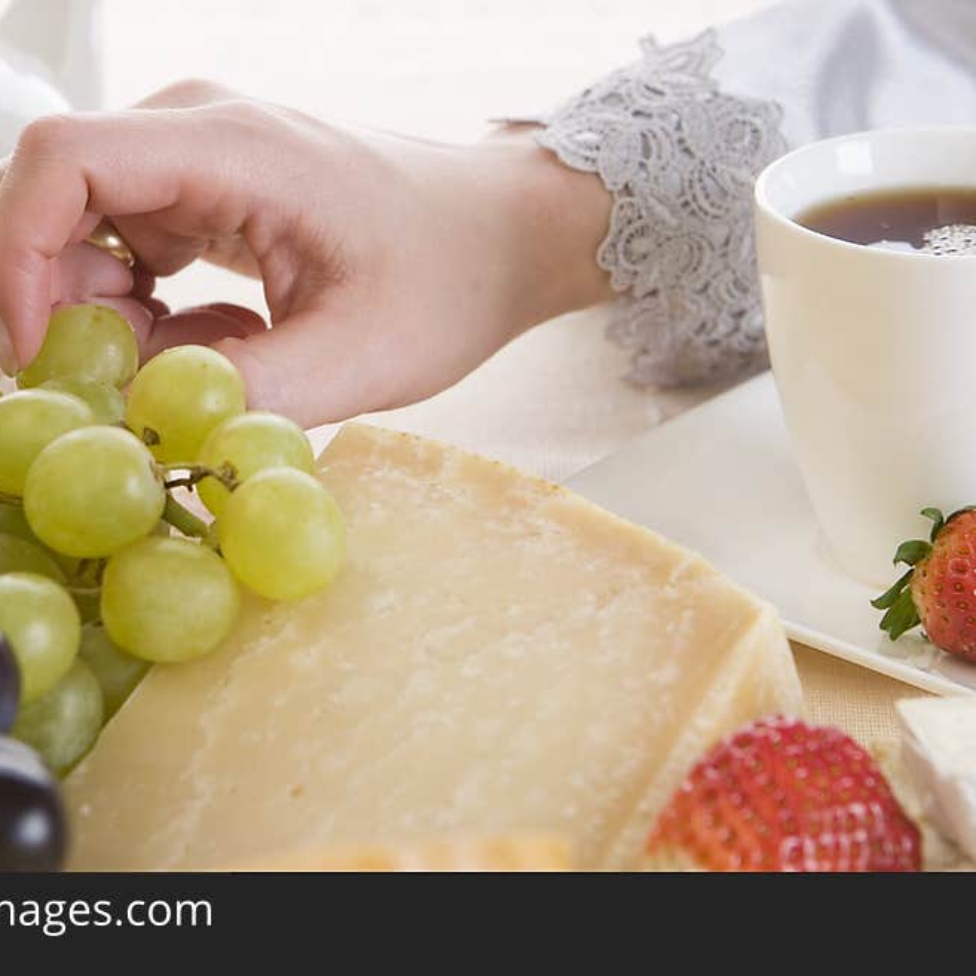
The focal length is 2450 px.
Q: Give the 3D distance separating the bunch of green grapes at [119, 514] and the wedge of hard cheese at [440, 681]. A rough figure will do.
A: About 57 millimeters.
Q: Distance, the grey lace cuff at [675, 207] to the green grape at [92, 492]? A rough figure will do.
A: About 274 millimeters.
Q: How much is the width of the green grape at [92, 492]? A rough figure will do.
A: About 20 millimeters.
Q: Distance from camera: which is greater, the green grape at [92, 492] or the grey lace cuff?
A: The grey lace cuff.
